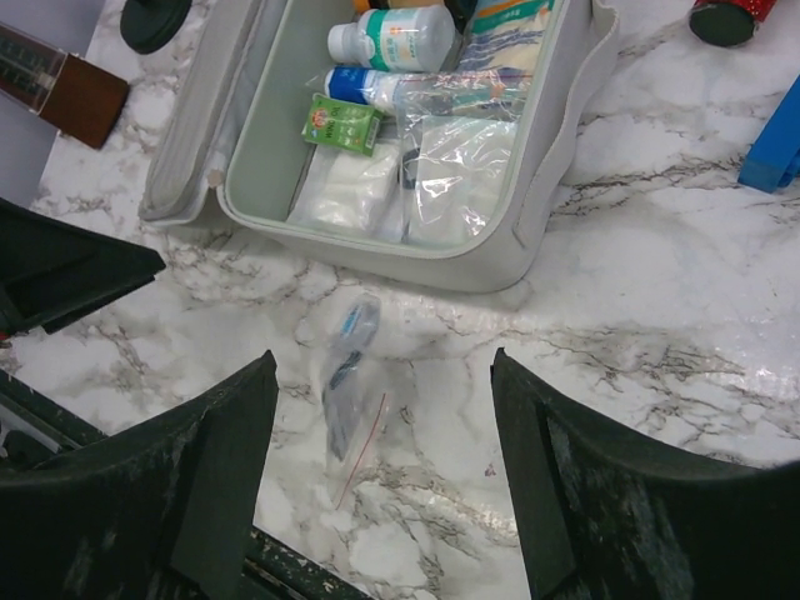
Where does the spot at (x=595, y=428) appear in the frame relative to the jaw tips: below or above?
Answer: Below.
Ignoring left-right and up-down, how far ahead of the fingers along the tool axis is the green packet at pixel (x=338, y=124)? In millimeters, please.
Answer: Approx. 265 mm.
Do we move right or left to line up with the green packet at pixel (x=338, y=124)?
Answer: Left.
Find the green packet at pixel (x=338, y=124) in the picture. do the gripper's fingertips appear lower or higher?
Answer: Lower.
